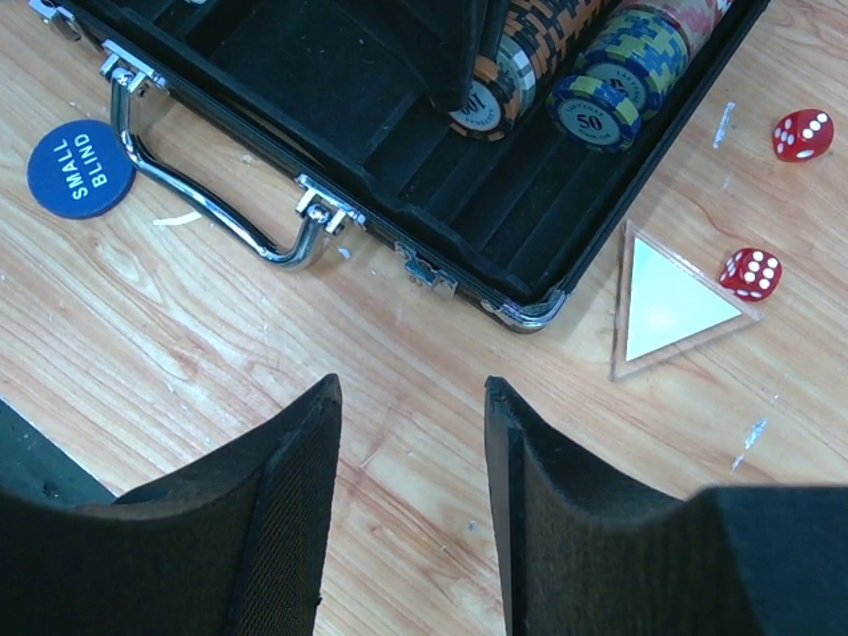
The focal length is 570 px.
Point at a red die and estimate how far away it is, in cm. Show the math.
Position in the image: (751, 273)
Edges: (740, 297), (763, 250)
Apparent size = √((763 − 740)² + (297 − 250)²) = 52 px
Physical size ≈ 2.1 cm
Distance from the camera = focal length × physical size / apparent size = 570 × 2.1 / 52 = 23.0 cm
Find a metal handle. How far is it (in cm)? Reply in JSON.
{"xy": [131, 79], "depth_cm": 23.5}
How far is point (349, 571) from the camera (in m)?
0.227
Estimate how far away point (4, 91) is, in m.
0.268
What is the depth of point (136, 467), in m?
0.234
